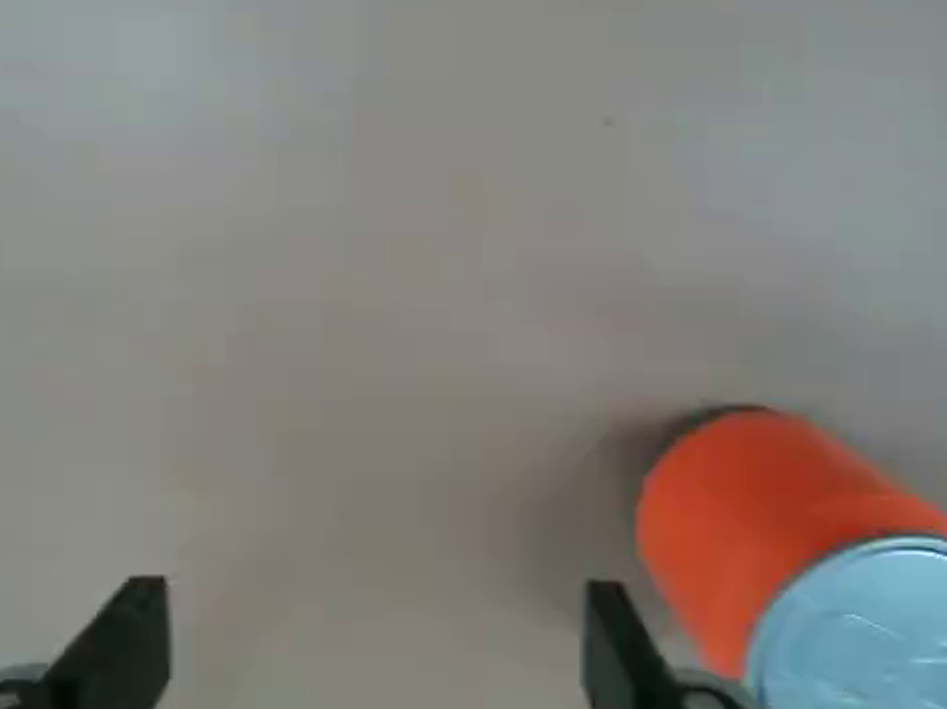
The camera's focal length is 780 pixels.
Depth-wise, along the approach, the lid at (907,629) lies in front of the fingers by 10 inches.
Aligning the TCP with the lid at (907,629) requires a shift to the right.
